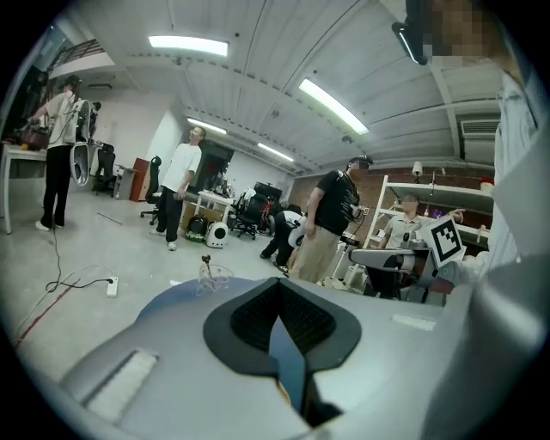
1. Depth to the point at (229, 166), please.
I'd say 456 cm.
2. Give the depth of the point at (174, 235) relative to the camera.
Approximately 142 cm.
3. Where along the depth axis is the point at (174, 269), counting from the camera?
Its depth is about 107 cm.
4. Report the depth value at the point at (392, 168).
Depth: 215 cm.
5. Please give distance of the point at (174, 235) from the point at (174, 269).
I'd say 52 cm.
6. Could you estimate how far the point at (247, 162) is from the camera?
Somewhere near 463 cm.
